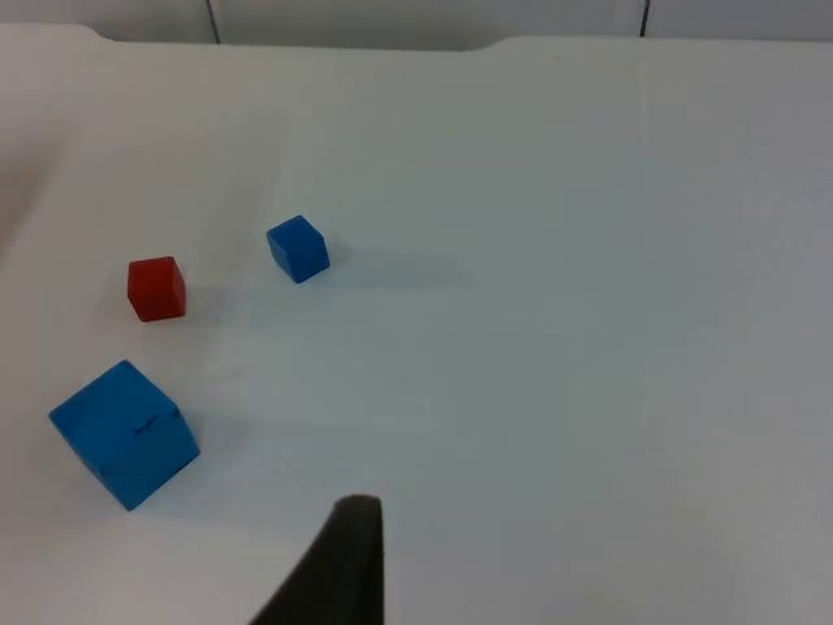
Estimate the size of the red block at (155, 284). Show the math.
Actual size ≈ 3.8 cm
Edges: (152, 259), (160, 318)
Size in the image = √((160 - 152)² + (318 - 259)²) = 60 px
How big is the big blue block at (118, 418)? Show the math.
Actual size ≈ 6.7 cm
Edges: (90, 382), (166, 480)
Size in the image = √((166 - 90)² + (480 - 382)²) = 124 px
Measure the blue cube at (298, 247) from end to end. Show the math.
Actual size ≈ 4.0 cm
Edges: (284, 221), (313, 274)
Size in the image = √((313 - 284)² + (274 - 221)²) = 60 px
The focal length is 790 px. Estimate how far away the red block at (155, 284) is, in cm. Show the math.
Distance = focal length · actual size / size in the image = 790 · 3.8 / 60 = 50.0 cm
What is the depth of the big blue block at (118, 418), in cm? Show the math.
Distance = focal length · actual size / size in the image = 790 · 6.7 / 124 = 42.7 cm
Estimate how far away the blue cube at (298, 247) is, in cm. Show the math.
Distance = focal length · actual size / size in the image = 790 · 4.0 / 60 = 52.7 cm
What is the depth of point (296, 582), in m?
0.09
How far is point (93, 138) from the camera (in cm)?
66.3
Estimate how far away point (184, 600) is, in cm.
40.1
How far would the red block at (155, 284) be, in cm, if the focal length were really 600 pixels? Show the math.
Distance = focal length · actual size / size in the image = 600 · 3.8 / 60 = 38.0 cm
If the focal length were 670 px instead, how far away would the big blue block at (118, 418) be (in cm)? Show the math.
Distance = focal length · actual size / size in the image = 670 · 6.7 / 124 = 36.2 cm
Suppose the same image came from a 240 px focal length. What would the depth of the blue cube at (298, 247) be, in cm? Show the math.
Distance = focal length · actual size / size in the image = 240 · 4.0 / 60 = 16.0 cm
